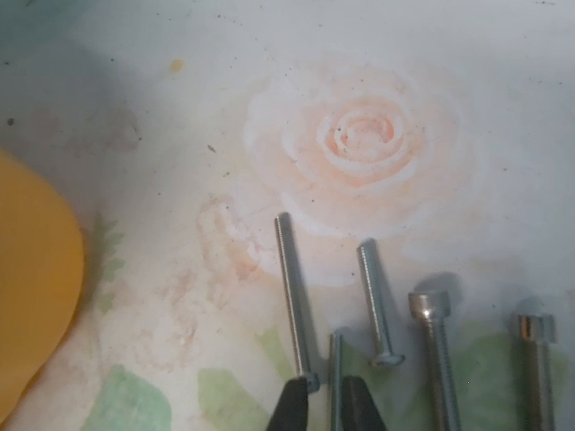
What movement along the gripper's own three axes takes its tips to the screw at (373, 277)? Right: 2.0cm, up: 0.9cm, forward: 3.5cm
